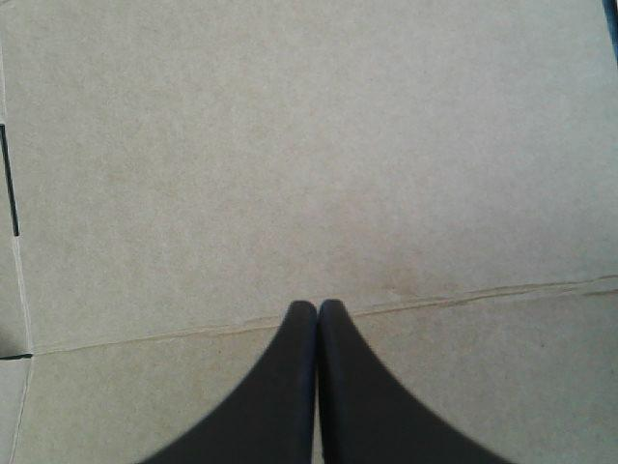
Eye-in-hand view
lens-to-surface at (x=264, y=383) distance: 81 millimetres
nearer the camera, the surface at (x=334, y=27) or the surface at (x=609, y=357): The surface at (x=609, y=357)
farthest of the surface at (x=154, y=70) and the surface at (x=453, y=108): The surface at (x=154, y=70)
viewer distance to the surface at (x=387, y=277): 187 millimetres
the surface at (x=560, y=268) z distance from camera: 166 millimetres
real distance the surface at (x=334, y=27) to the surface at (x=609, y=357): 157 millimetres
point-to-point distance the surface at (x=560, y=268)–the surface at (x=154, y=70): 190 millimetres
